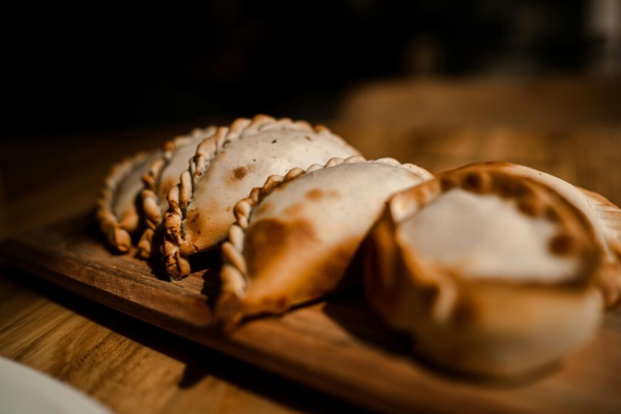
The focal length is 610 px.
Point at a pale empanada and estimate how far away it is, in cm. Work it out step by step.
Location: (487, 272)
Edges: (367, 238), (602, 302)
Apparent span = sqrt((602 - 367)^2 + (302 - 238)^2) = 244 px
Actual span: about 8.5 cm
Distance from the camera = focal length * actual span / apparent span = 610 * 8.5 / 244 = 21.2 cm
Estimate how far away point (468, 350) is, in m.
0.21
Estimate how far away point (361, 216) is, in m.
0.26
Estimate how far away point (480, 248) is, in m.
0.22
